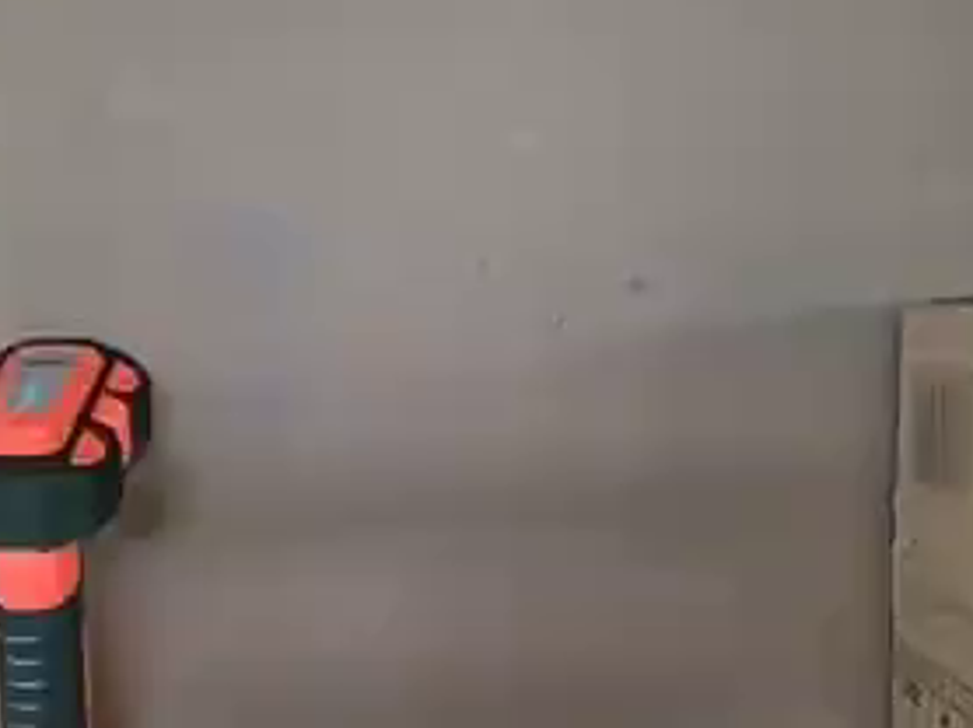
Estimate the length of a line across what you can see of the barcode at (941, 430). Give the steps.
Physical span ~ 4.4 cm
Opposite edges: (939, 487), (945, 368)
Span in the image = sqrt((945 - 939)**2 + (487 - 368)**2) = 119 px
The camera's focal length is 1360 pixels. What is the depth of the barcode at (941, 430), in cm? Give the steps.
Depth = focal length * physical span / span in the image = 1360 * 4.4 / 119 = 50.3 cm
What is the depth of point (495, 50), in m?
0.520
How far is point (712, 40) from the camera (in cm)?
51.9
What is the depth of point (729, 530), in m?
0.553
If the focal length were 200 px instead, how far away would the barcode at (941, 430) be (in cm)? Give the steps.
Depth = focal length * physical span / span in the image = 200 * 4.4 / 119 = 7.4 cm
